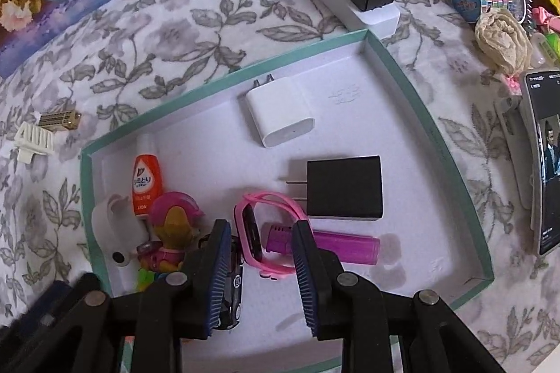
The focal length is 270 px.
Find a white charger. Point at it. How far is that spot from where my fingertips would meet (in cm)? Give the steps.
Where the fingertips would meet: pixel (260, 230), depth ≈ 12.9 cm
White charger: pixel (279, 108), depth ≈ 19.7 cm
Forward = object depth − fingertip depth = 19.7 − 12.9 = 6.8 cm
Right of the fingertips ≈ 1.4 cm
Down from the fingertips ≈ -7.1 cm
Distance = √(forward² + right² + down²) = √(6.8² + 1.4² + (-7.1)²) = 9.9 cm
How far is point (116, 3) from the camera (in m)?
0.342
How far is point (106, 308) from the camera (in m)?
0.060
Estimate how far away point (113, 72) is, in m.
0.286
